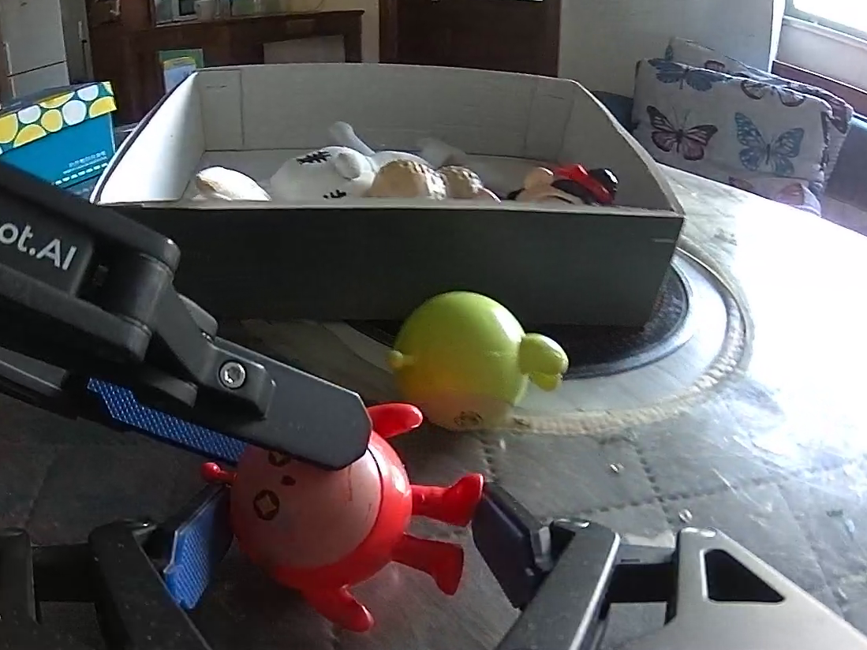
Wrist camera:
Operator: If the gripper were directly over the red round toy at [315, 528] but should be over the green round toy at [464, 360], which way should it shift to correct the error, left or right?
Robot: right
Operator: Is the butterfly cushion at [745, 132] neither right of the centre nor in the exact middle of the photo?
Robot: no
Operator: Moving the green round toy at [464, 360] only sideways to close the gap with the red round toy at [315, 528], does it go right or left?
Robot: left
Operator: With only the camera's flash as light, would the green round toy at [464, 360] receive less flash light than the red round toy at [315, 528]?
Robot: yes
Operator: Sliding a ruler held flat across the picture from its bottom edge upward, which of the green round toy at [464, 360] or the red round toy at [315, 528] does the ruler reach first?
Robot: the red round toy
